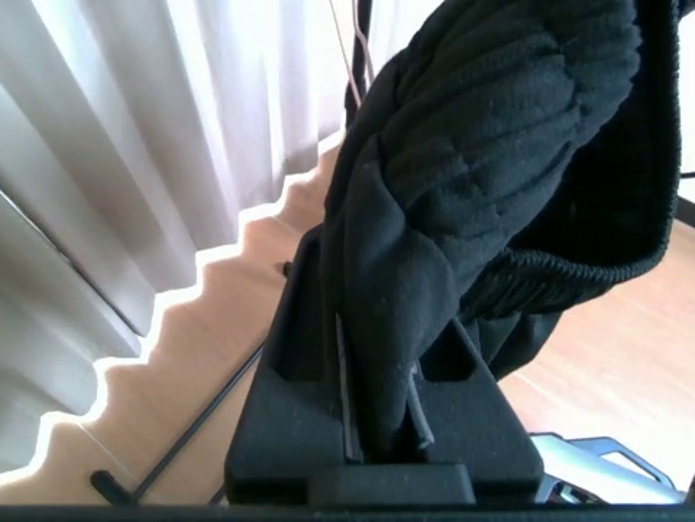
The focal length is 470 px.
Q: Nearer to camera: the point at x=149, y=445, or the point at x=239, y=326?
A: That's the point at x=149, y=445.
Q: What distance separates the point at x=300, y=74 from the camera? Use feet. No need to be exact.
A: About 4 ft.
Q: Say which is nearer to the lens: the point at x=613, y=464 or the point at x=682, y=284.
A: The point at x=613, y=464.
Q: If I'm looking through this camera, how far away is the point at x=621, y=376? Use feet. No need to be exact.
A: Roughly 5 ft from the viewpoint.
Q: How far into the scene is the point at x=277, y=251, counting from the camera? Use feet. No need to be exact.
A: Roughly 5 ft.
